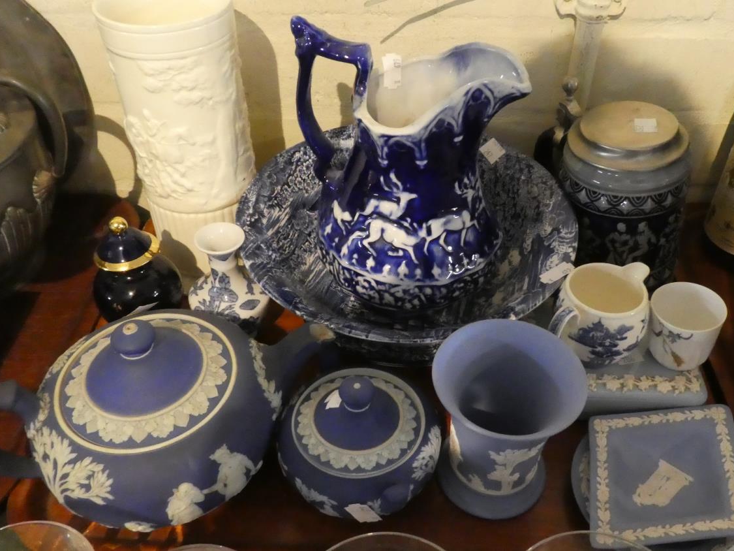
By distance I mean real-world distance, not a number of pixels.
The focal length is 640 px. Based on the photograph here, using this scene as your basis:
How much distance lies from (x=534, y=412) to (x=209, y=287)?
13.4 inches

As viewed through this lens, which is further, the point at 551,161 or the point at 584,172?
the point at 551,161

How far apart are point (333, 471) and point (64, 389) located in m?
0.22

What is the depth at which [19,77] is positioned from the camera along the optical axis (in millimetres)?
641

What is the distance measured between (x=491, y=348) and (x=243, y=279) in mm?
265

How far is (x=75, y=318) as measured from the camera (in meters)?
0.72

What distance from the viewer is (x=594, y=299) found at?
2.09ft

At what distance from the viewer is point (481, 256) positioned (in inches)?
23.0

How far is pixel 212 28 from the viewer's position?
594 millimetres

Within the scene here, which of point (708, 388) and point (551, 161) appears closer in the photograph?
point (708, 388)

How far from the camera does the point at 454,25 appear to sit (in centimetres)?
72

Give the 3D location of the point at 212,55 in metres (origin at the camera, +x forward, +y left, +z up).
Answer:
(0.61, 0.15, 0.21)

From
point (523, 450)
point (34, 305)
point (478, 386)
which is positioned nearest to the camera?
point (523, 450)

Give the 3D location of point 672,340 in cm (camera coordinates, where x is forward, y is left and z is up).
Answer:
(58, -29, -6)

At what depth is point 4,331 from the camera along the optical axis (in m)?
0.70

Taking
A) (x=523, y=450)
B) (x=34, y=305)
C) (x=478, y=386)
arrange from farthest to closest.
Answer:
(x=34, y=305) > (x=478, y=386) > (x=523, y=450)

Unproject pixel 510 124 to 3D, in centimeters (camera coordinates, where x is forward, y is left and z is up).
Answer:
(80, -18, 19)

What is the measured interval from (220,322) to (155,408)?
3.9 inches

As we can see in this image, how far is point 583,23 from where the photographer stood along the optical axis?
679 mm

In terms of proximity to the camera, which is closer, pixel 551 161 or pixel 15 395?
pixel 15 395

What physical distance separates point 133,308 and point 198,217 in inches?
5.0

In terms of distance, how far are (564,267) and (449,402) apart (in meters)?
0.20

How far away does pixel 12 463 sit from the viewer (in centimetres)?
51
